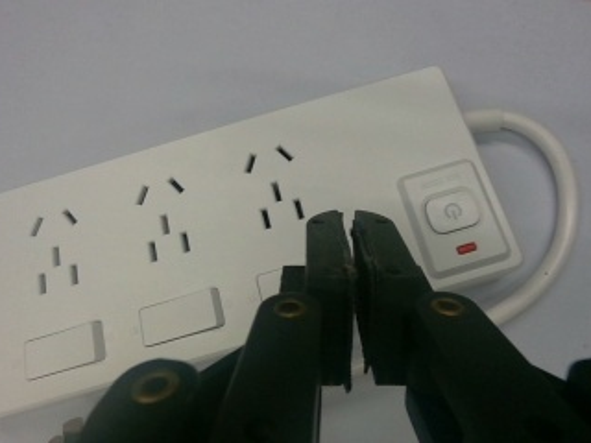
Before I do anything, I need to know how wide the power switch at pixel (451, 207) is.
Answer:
1.8 cm
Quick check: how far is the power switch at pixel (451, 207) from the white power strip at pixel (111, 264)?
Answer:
12.6 cm
